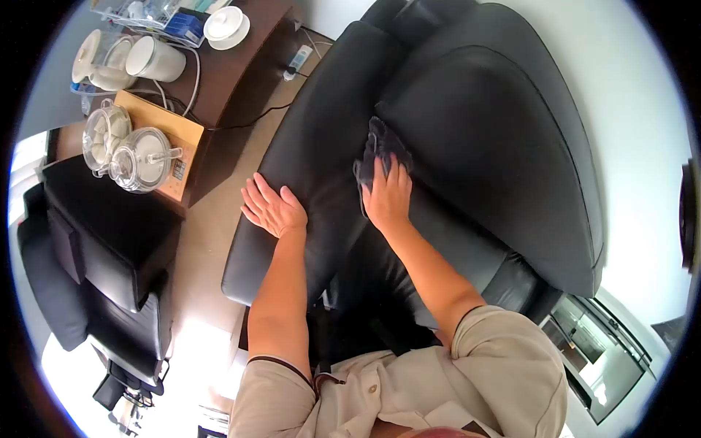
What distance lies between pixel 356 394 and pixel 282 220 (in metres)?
0.332

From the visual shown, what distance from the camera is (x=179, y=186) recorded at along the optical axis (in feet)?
1.409

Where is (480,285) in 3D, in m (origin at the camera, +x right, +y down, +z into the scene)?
(0.623, 0.344, 0.957)

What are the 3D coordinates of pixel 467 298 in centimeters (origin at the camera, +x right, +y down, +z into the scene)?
(18.4, 13.4, 31.8)

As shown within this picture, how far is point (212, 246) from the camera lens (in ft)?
3.688

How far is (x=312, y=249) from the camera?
0.505m

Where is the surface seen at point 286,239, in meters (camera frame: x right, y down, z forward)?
(-0.127, 0.043, 0.409)

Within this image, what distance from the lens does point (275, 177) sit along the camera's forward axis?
0.416 metres

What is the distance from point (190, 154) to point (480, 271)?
1.181 metres

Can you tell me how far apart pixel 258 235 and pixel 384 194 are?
0.280 metres

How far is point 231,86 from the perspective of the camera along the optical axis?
0.417 metres

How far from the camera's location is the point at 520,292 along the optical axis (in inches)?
41.95

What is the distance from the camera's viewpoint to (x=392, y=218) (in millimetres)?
423

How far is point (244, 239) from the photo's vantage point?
458mm

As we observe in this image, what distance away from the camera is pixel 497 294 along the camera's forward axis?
39.80 inches
